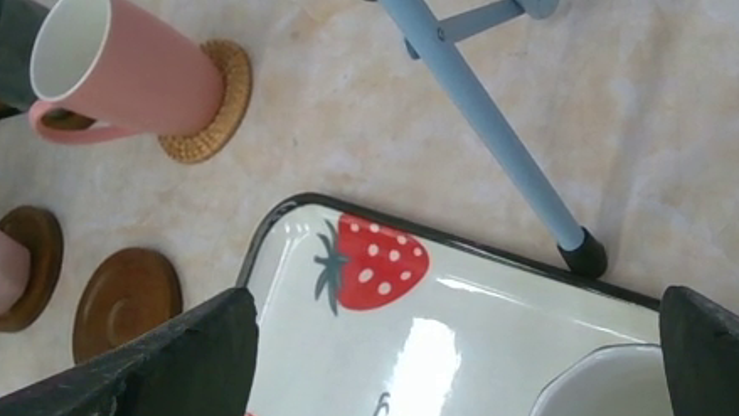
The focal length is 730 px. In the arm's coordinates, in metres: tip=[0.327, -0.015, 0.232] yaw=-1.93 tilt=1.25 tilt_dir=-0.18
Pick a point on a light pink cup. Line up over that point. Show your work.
Light pink cup: at (122, 71)
Going straight down, the gripper lands at: (611, 359)
Gap right in the image: about -0.316 m
Gap up in the image: about 0.201 m
Image right, in the arm's axes = (cos(yaw), sin(yaw)) = (cos(-1.93), sin(-1.93)) = (-0.352, -0.936)
Image up, in the arm's axes = (-sin(yaw), cos(yaw)) = (0.936, -0.352)
Move = gap right * image right + gap up * image up = -0.316 * (-0.352, -0.936) + 0.201 * (0.936, -0.352) = (0.299, 0.225) m
Goal = tip + move = (0.327, -0.015) + (0.299, 0.225) = (0.626, 0.210) m
Distance to move = sqrt(0.299^2 + 0.225^2) = 0.374 m
Lined up before moving (within 0.02 m)? 0.374 >= 0.02, so no
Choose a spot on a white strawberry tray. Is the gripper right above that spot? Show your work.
White strawberry tray: at (420, 329)
Going straight down, the gripper lands at: (611, 359)
Gap right in the image: about -0.147 m
Gap up in the image: about 0.039 m
Image right, in the arm's axes = (cos(yaw), sin(yaw)) = (cos(-1.93), sin(-1.93)) = (-0.352, -0.936)
Image up, in the arm's axes = (-sin(yaw), cos(yaw)) = (0.936, -0.352)
Move = gap right * image right + gap up * image up = -0.147 * (-0.352, -0.936) + 0.039 * (0.936, -0.352) = (0.088, 0.124) m
Goal = tip + move = (0.327, -0.015) + (0.088, 0.124) = (0.415, 0.109) m
Distance to move = sqrt(0.088^2 + 0.124^2) = 0.152 m
Lined up (within 0.02 m)? 0.152 >= 0.02, so no
